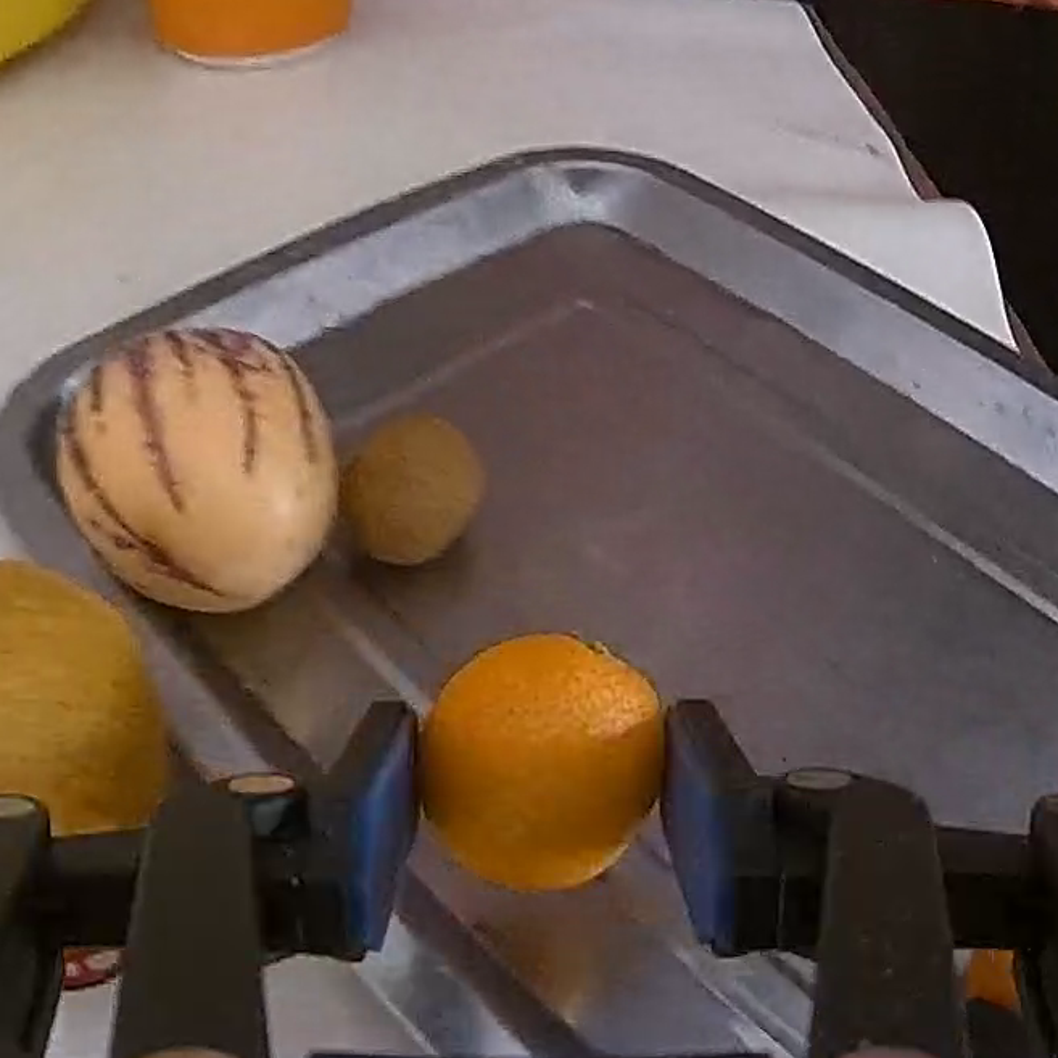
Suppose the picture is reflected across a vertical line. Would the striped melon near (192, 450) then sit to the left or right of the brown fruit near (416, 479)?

Right.

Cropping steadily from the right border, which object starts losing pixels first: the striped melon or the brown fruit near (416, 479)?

The brown fruit.

